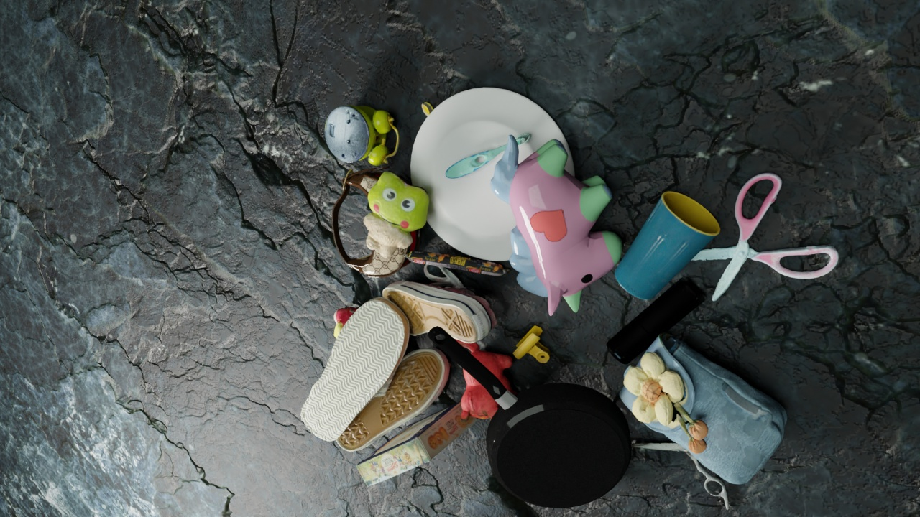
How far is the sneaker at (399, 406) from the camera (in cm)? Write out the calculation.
Edge pixels: (436, 349), (351, 451)
True size parallel to the image plane ≈ 21.7 cm
Size in pixels = √((436 - 351)² + (451 - 349)²) = 133 px
Focal length ≈ 660 px
Depth = focal length · true size / size in pixels = 660 · 21.7 / 133 = 107.7 cm
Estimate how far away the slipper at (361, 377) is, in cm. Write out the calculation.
Edge pixels: (392, 302), (323, 440)
True size parallel to the image plane ≈ 24.2 cm
Size in pixels = √((392 - 323)² + (440 - 302)²) = 154 px
Depth = focal length · true size / size in pixels = 660 · 24.2 / 154 = 103.7 cm
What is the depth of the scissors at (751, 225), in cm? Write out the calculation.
Edge pixels: (692, 260), (838, 254)
True size parallel to the image plane ≈ 17.1 cm
Size in pixels = √((838 - 692)² + (260 - 254)²) = 146 px
Depth = focal length · true size / size in pixels = 660 · 17.1 / 146 = 77.3 cm
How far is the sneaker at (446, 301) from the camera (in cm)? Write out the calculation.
Edge pixels: (403, 281), (478, 343)
True size parallel to the image plane ≈ 14.4 cm
Size in pixels = √((478 - 403)² + (343 - 281)²) = 97 px
Depth = focal length · true size / size in pixels = 660 · 14.4 / 97 = 98.0 cm
